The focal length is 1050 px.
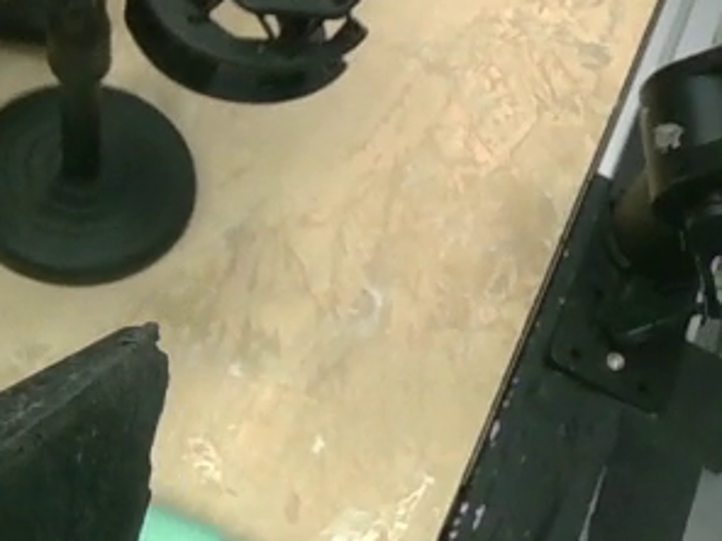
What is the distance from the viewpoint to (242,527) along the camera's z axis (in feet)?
1.638

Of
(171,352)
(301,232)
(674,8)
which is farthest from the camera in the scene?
(674,8)

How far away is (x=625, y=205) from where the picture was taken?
56.2cm

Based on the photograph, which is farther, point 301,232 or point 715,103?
point 301,232

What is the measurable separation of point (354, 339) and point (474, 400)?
2.73 inches

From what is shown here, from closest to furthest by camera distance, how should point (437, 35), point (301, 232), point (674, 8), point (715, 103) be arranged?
1. point (715, 103)
2. point (301, 232)
3. point (437, 35)
4. point (674, 8)

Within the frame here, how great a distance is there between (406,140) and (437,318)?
0.109 meters

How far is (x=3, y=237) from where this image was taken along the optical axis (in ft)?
1.697

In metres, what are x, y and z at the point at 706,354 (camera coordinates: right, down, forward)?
(0.195, 0.048, 0.576)

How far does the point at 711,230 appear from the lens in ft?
1.622

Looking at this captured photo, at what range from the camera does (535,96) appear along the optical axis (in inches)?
25.08

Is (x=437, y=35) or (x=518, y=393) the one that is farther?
(x=437, y=35)

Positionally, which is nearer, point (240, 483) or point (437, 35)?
point (240, 483)

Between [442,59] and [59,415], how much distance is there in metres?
0.544

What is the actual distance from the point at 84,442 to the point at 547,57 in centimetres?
57.1

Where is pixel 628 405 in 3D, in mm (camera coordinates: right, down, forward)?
(143, 72, 553)

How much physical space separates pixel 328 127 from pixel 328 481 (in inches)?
7.78

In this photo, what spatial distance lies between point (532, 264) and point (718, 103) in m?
0.152

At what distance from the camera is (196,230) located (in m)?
0.554

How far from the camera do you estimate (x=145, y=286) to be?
0.536 meters

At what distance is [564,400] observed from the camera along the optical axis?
0.551 meters

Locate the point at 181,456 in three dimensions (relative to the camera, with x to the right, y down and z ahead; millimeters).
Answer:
(-80, 85, 507)

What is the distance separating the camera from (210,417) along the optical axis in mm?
517
